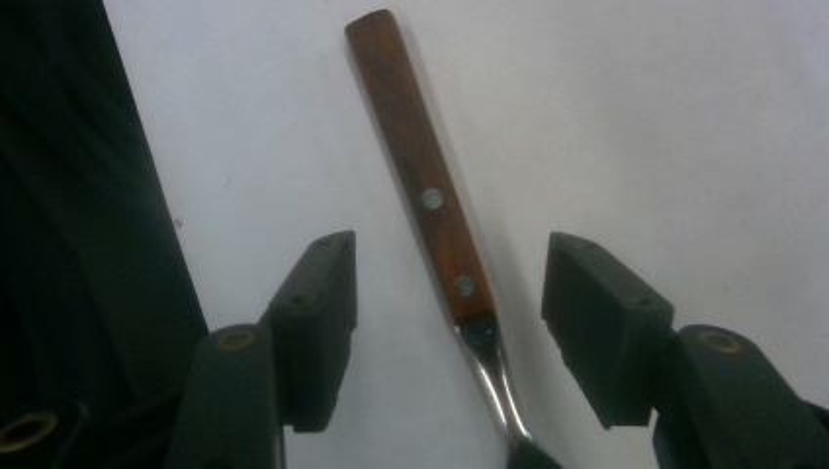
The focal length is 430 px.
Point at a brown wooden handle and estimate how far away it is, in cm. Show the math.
Location: (372, 34)
Opposite edges: (399, 175), (443, 159)
Span in the image = sqrt((443 - 399)**2 + (175 - 159)**2) = 47 px
Actual span ~ 1.4 cm
Depth = focal length * actual span / span in the image = 430 * 1.4 / 47 = 12.8 cm
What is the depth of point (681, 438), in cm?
6.0
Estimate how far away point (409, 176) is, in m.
0.128
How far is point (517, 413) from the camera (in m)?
0.126
